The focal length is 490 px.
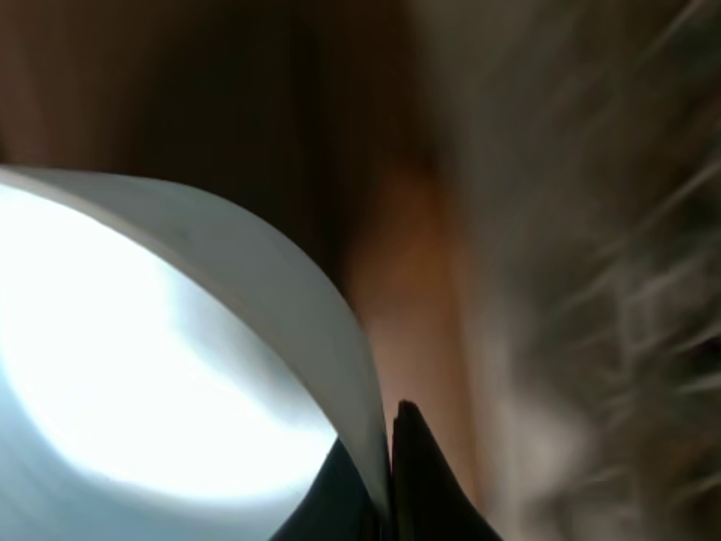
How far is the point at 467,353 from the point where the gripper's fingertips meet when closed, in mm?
90

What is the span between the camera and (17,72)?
0.163 m

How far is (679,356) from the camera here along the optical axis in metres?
0.172

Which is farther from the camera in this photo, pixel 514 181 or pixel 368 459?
pixel 514 181

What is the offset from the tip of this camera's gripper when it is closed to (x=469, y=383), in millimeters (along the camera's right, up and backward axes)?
(37, -7, -84)

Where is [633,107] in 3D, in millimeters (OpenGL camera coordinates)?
(92, 55, -161)

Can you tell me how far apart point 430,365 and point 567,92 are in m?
0.106

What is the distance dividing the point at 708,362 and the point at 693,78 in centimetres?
10.0

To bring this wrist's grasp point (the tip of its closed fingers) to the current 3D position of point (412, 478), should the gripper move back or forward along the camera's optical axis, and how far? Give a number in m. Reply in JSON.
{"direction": "back", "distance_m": 0.030}

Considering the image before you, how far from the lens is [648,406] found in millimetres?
174

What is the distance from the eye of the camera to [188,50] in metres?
0.162

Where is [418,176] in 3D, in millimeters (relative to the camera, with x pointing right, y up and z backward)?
(20, 32, -167)

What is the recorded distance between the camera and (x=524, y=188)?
0.544 ft

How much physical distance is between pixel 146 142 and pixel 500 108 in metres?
0.120

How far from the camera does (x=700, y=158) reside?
0.163 m

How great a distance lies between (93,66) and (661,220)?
7.86 inches

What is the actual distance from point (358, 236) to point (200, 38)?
0.275 feet

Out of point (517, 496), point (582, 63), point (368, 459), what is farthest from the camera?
point (517, 496)

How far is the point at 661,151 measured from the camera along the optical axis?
162 mm

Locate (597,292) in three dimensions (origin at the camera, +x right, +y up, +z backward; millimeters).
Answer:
(83, -8, -168)

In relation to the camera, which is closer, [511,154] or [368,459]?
[368,459]

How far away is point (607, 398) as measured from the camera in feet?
0.568

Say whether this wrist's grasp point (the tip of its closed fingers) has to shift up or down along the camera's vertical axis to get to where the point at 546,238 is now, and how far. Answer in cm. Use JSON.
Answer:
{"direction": "up", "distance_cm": 4.6}

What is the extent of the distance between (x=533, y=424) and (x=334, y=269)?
0.093m

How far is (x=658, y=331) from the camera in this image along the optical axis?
0.558ft

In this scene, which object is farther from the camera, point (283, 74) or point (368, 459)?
point (283, 74)

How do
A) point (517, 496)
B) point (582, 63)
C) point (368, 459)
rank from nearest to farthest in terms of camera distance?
point (368, 459), point (582, 63), point (517, 496)
